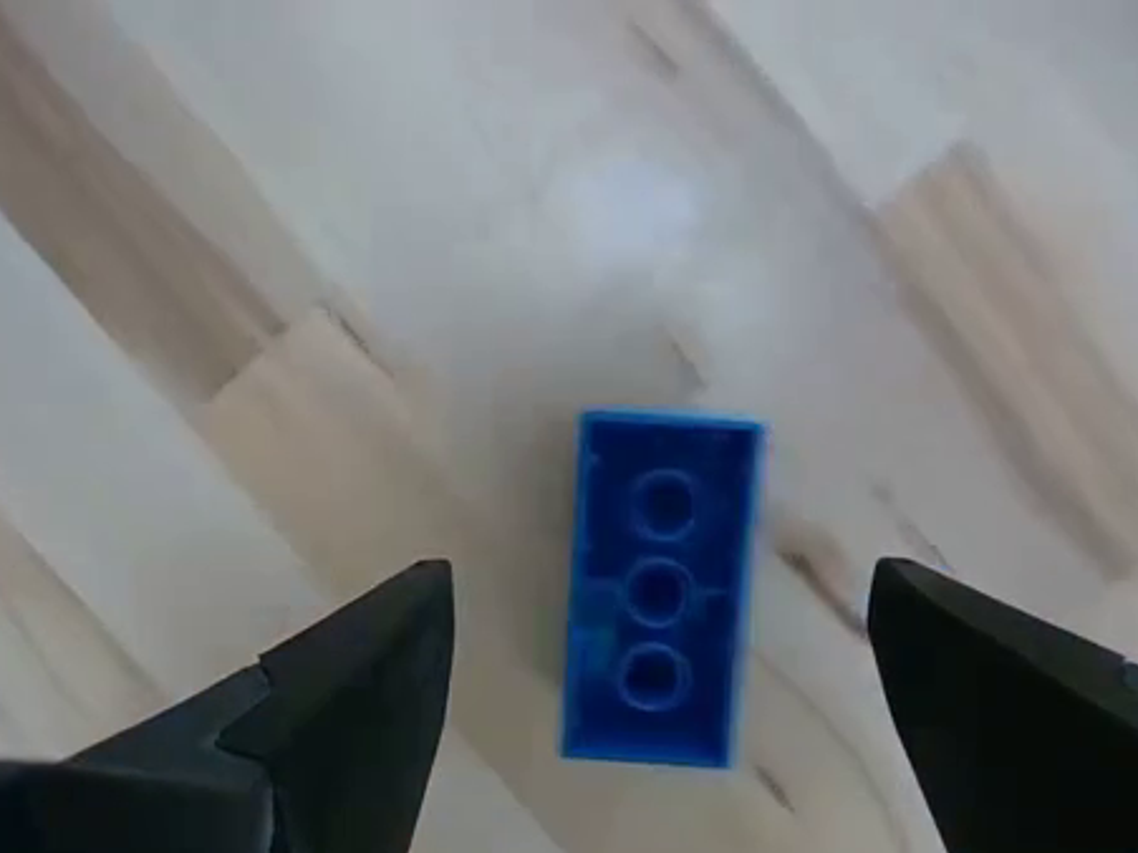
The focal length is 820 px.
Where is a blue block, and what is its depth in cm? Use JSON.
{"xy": [664, 463], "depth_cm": 14.4}
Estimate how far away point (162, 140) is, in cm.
15.7
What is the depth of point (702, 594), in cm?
14.6
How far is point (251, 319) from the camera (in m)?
0.161
